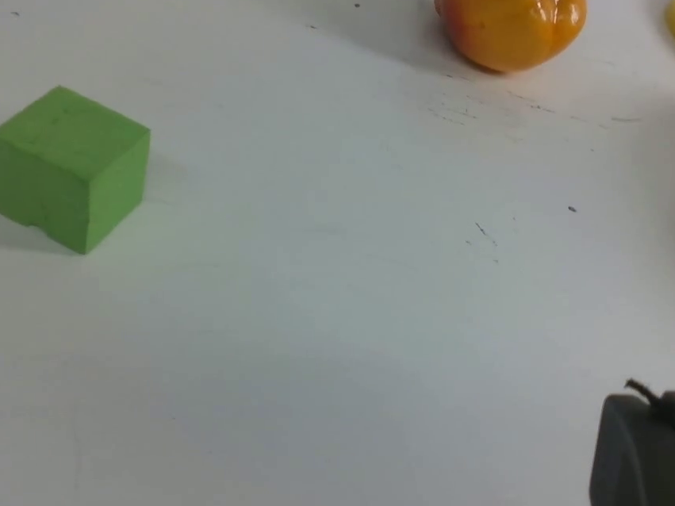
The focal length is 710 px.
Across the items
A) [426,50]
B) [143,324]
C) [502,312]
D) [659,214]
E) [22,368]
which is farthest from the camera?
[426,50]

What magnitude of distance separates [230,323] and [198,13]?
195 mm

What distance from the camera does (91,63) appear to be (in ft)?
1.03

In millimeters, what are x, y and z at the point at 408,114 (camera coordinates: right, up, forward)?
(36, 70, 363)

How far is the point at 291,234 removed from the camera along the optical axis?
0.914 feet

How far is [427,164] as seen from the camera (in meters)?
0.34

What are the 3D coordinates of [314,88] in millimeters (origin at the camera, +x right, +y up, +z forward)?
(-11, 81, 354)

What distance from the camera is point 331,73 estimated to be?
36.8cm

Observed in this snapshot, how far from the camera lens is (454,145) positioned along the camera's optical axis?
0.36 m

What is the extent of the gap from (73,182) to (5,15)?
14.0 centimetres

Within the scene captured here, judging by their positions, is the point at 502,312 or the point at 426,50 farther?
the point at 426,50

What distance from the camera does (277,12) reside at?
39.3 centimetres

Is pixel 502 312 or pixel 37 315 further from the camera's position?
pixel 502 312

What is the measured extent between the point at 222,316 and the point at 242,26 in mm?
189

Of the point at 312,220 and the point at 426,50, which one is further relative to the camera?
the point at 426,50

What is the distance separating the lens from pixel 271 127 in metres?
0.32

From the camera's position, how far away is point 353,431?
8.91 inches

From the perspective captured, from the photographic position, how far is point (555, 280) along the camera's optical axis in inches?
12.21

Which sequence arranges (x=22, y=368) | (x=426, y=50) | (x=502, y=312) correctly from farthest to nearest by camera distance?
(x=426, y=50) > (x=502, y=312) > (x=22, y=368)

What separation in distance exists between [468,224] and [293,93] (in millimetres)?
105

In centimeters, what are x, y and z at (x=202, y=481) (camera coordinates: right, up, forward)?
(-3.7, -6.4, 20.0)

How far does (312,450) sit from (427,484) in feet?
0.12
